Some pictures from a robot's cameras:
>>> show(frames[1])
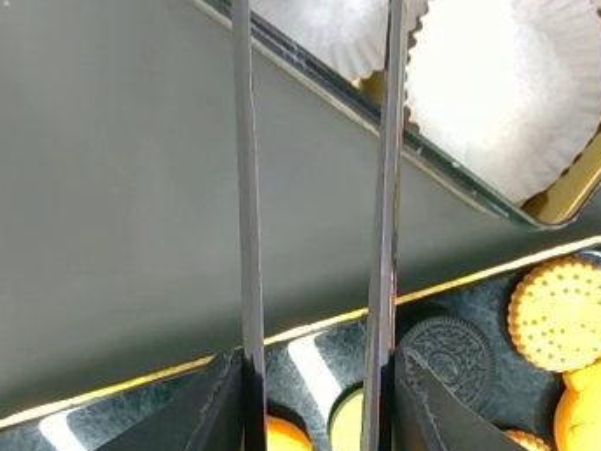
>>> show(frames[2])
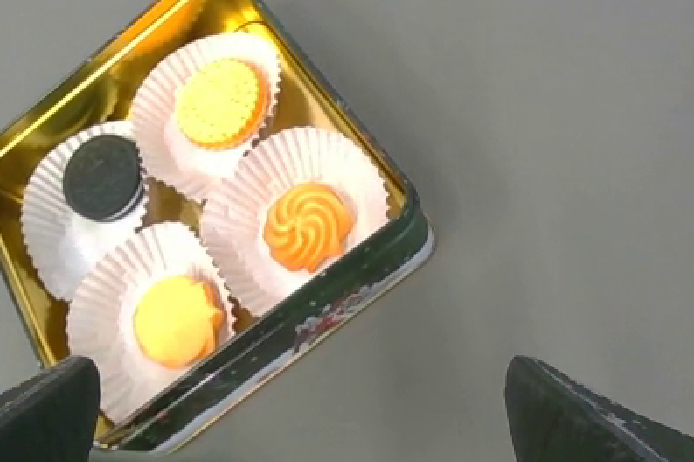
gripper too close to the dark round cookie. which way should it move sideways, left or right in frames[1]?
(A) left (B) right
A
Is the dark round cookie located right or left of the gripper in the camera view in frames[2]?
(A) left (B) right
A
